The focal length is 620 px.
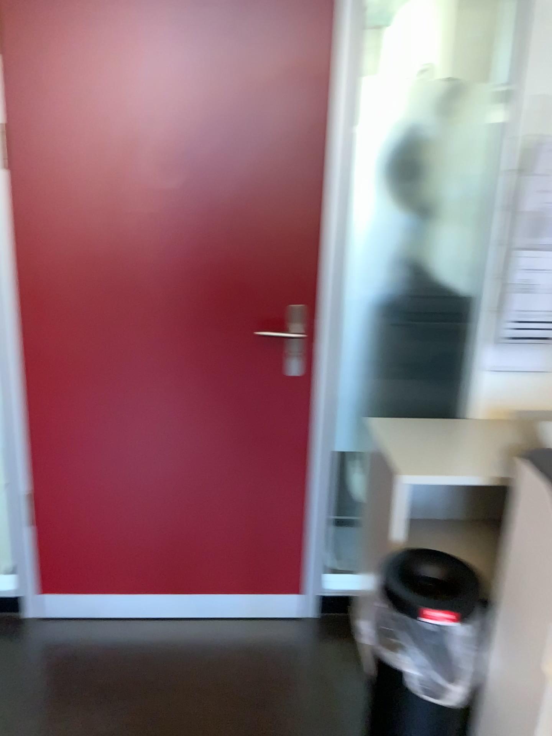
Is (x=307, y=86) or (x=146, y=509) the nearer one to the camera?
(x=307, y=86)

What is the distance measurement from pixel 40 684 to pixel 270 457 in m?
0.97

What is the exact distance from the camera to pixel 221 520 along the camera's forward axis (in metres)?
2.10

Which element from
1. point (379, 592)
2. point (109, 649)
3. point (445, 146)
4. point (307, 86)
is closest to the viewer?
point (379, 592)

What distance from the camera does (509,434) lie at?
1.81 m

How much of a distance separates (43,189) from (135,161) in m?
0.28

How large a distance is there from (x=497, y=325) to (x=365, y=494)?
768 mm

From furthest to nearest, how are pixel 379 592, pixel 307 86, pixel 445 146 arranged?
pixel 445 146
pixel 307 86
pixel 379 592

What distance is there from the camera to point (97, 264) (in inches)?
72.7

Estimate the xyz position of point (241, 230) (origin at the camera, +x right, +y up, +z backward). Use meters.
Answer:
(-0.10, 0.38, -1.82)

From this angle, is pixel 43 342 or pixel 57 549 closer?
pixel 43 342

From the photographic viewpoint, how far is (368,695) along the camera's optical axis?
74.0 inches

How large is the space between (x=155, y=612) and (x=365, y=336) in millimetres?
1219

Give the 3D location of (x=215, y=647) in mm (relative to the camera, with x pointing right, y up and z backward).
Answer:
(-196, -949, -2037)

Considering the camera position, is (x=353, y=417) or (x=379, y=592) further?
(x=353, y=417)

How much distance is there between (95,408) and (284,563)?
845 millimetres

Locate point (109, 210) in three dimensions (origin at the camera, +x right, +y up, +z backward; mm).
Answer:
(-485, 439, -1802)

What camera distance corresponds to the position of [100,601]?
217cm

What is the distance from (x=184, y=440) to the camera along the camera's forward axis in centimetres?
201

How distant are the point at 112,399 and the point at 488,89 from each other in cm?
150

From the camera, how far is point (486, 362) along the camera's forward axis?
2.01 meters

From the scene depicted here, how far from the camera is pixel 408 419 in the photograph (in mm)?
1901

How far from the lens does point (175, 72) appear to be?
1.70 meters
